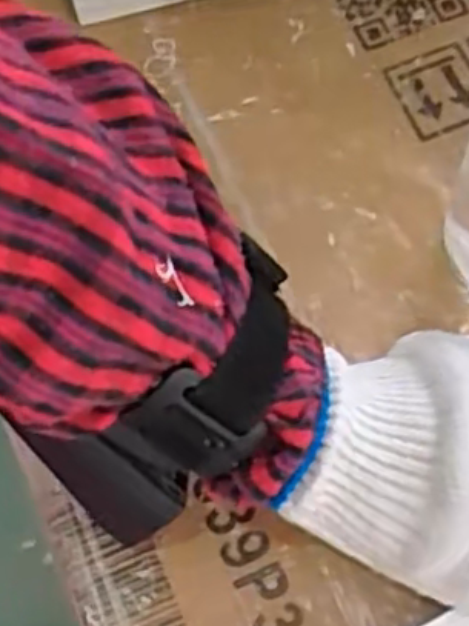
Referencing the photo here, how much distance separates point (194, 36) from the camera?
416 mm

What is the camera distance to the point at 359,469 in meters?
0.29

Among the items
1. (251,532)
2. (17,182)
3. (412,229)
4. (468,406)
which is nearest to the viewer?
(17,182)

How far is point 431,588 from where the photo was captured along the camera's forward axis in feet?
0.95

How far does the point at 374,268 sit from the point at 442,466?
4.29 inches

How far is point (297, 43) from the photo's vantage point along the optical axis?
0.41 meters

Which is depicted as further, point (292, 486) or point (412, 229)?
point (412, 229)

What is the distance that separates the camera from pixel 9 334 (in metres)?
0.24

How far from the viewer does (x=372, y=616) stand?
0.32m

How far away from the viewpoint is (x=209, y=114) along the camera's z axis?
403 millimetres

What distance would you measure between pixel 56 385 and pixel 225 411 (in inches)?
2.08

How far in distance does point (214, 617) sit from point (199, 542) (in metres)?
0.03

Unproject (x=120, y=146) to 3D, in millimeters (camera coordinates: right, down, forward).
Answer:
(-30, -43, 261)

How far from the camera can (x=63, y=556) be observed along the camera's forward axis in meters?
0.33

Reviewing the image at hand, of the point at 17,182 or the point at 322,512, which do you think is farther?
the point at 322,512

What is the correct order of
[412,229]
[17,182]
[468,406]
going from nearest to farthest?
1. [17,182]
2. [468,406]
3. [412,229]

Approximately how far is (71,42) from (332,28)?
17.7 cm

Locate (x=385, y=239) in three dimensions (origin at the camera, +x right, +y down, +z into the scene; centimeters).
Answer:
(6.0, -2.8, 37.7)

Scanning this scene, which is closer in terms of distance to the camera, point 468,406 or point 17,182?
point 17,182

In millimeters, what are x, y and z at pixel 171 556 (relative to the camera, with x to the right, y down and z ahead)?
(-22, 86, 330)

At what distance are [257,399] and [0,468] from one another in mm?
922

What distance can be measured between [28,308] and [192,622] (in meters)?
0.14

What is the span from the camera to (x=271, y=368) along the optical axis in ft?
0.91
